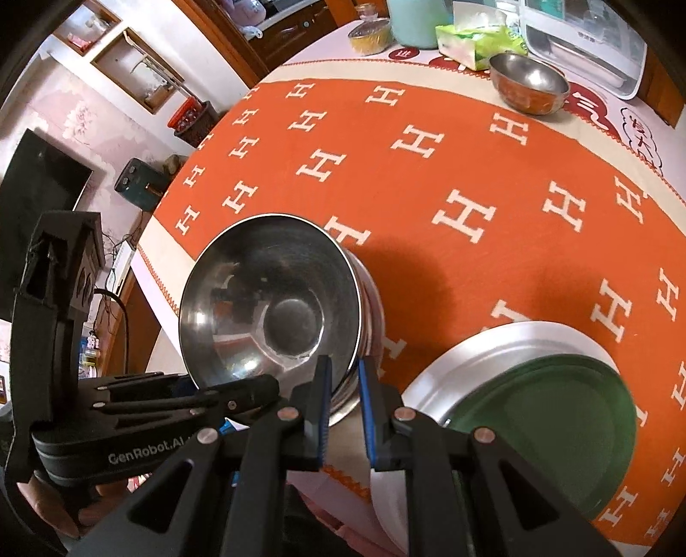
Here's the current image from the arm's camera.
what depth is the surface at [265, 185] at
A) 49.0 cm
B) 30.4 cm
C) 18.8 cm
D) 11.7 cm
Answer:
B
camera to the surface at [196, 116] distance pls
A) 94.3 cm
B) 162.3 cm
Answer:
A
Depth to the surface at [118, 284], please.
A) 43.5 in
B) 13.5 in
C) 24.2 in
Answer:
A
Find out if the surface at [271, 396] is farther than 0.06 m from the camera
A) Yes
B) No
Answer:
A
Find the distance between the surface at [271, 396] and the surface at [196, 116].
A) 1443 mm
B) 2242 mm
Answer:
A
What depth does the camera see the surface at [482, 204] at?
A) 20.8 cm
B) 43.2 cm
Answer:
A
